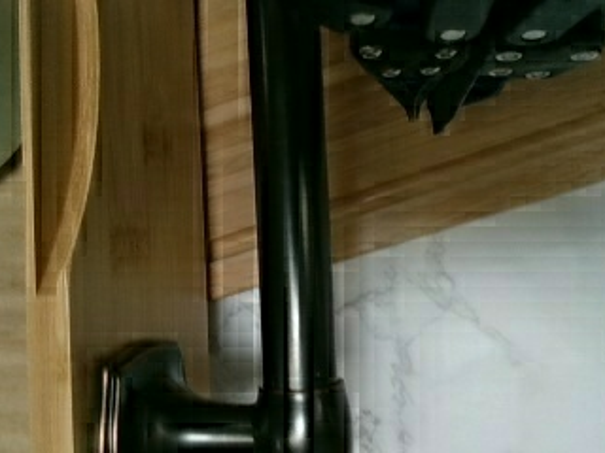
From the camera, how far is the black bar handle at [288, 234]? roughly 166 millimeters
From the camera, how far is the surface at [21, 250]? roughly 249 millimeters
From the camera, how far is the surface at [331, 418]? roughly 163 millimeters
